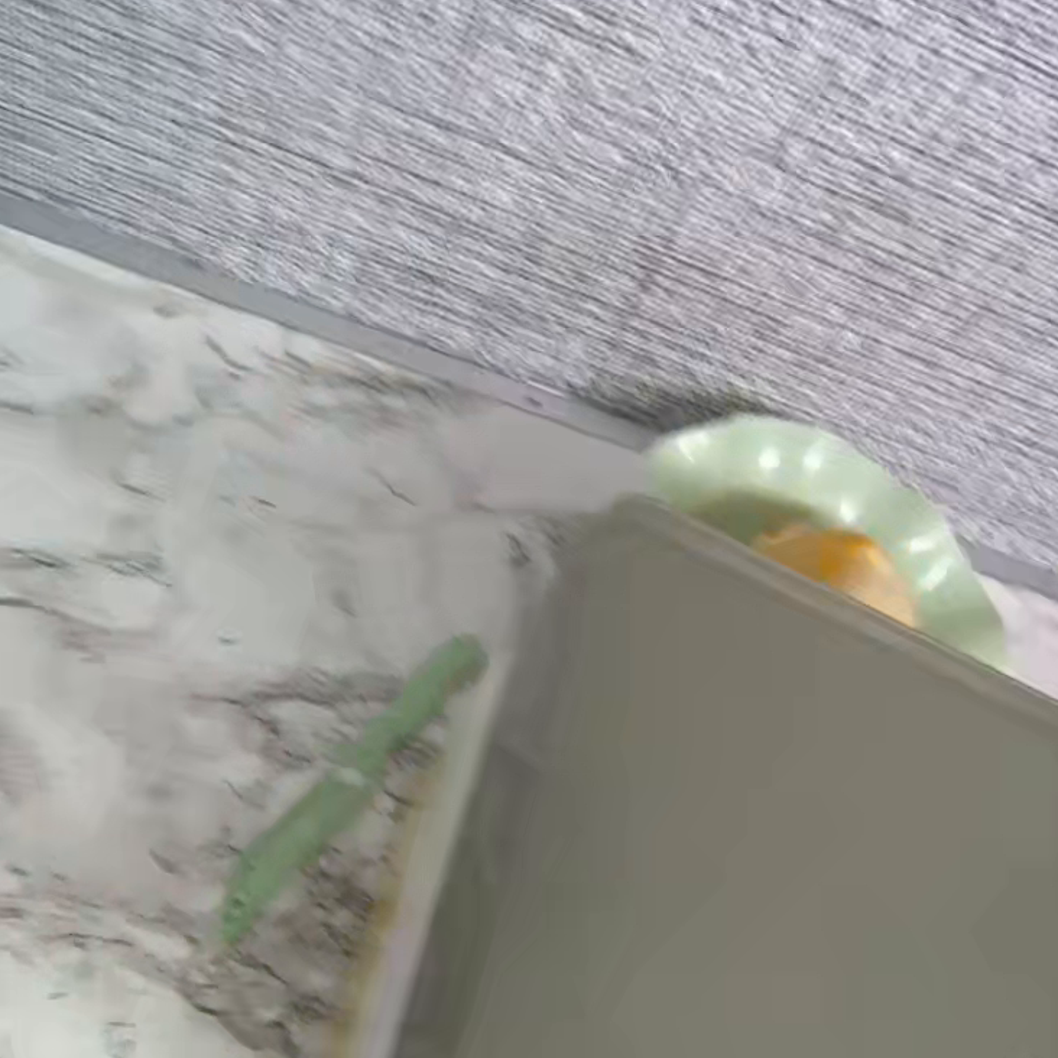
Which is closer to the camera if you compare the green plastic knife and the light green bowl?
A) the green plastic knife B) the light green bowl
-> A
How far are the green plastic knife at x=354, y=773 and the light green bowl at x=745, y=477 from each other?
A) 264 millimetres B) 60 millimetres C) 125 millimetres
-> A
